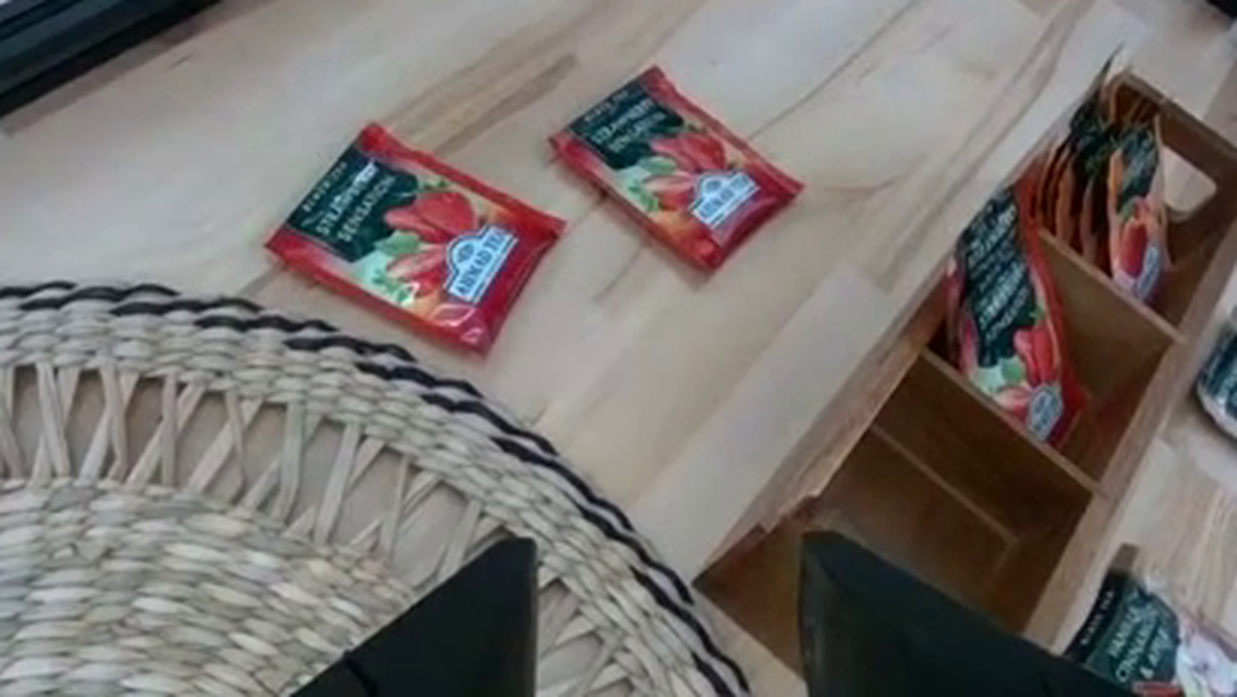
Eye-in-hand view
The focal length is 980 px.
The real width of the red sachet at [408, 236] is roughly 7 centimeters.
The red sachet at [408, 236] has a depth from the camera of 31 centimeters.
